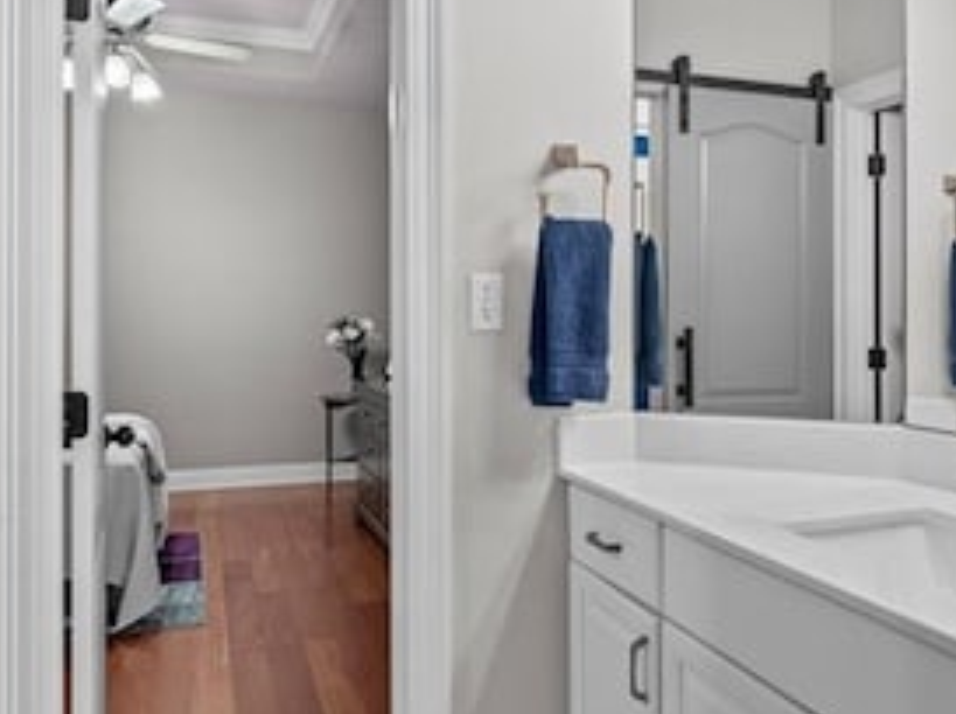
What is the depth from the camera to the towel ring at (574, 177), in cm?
193.8
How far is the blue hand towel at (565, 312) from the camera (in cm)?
187.2
